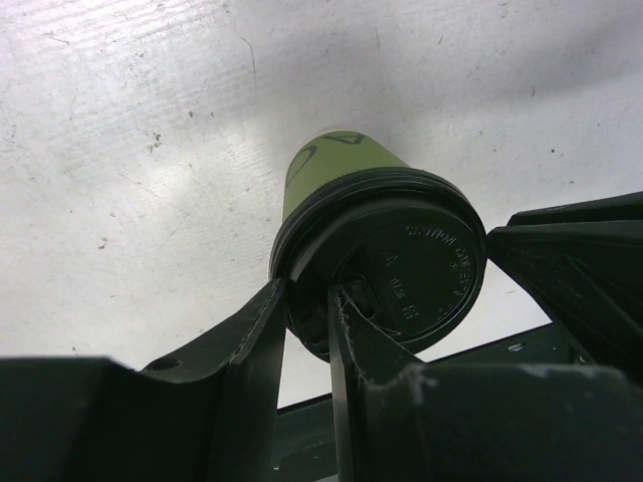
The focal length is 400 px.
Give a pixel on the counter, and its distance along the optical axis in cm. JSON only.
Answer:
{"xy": [122, 151], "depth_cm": 22.4}

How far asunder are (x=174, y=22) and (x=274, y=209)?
0.383 ft

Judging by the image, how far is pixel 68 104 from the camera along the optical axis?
207 mm

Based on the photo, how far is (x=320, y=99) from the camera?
226mm

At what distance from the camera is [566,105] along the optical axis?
25.0 cm

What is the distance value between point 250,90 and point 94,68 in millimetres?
79

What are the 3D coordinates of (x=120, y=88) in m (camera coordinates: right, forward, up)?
(-0.105, 0.207, 0.083)

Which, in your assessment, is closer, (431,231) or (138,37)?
(431,231)

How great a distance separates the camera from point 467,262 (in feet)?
0.497

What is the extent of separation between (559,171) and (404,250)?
0.648ft

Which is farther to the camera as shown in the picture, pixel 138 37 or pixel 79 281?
pixel 79 281

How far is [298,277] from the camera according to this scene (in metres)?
0.141

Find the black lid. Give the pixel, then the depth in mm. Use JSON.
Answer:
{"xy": [402, 272], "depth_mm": 150}

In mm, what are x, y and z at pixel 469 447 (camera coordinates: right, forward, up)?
(11, 29, -15)

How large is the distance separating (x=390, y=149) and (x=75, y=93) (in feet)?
0.586

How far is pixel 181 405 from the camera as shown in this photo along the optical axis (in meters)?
0.046

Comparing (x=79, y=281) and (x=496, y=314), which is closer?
(x=79, y=281)

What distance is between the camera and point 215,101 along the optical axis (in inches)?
8.57

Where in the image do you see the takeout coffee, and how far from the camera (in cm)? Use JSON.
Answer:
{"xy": [337, 166], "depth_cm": 17.0}

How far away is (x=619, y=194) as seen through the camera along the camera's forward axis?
11.58 inches
